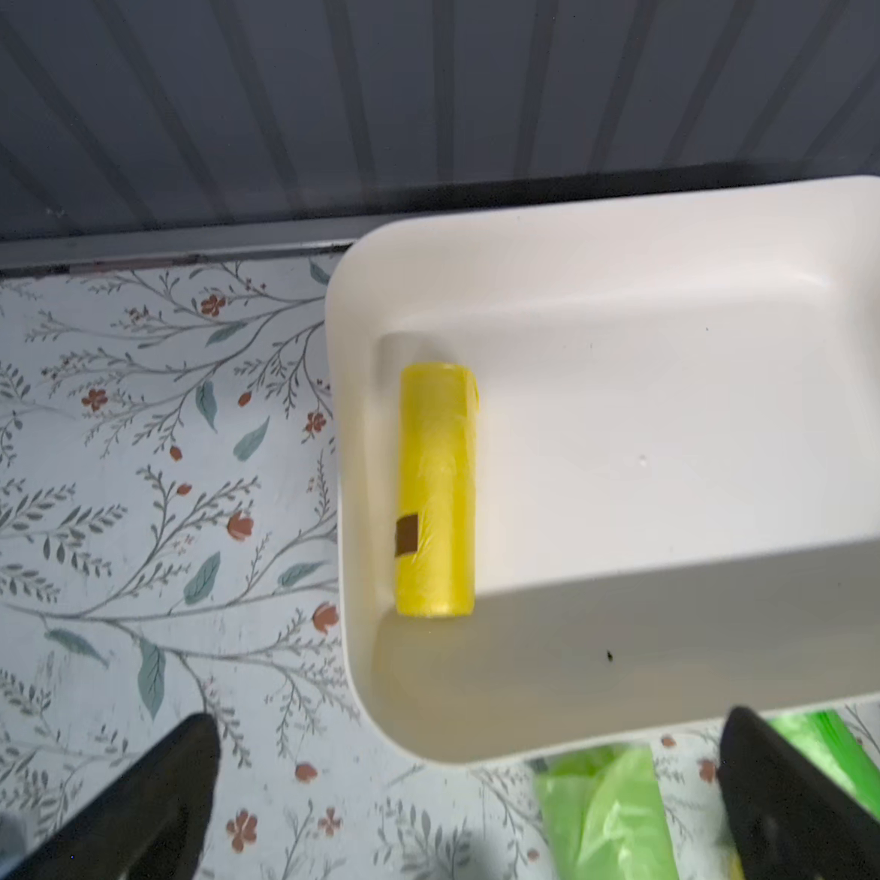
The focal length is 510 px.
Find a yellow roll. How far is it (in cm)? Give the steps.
Location: (432, 523)
Endpoints: (433, 616), (438, 363)
Size in pixels = √((438 − 433)² + (616 − 363)²) = 253 px
Real size ≈ 12.8 cm
Depth = focal length × real size ÷ size in pixels = 510 × 12.8 ÷ 253 = 25.8 cm
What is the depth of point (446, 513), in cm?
26.6
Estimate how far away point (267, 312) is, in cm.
34.6
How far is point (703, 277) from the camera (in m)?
0.35
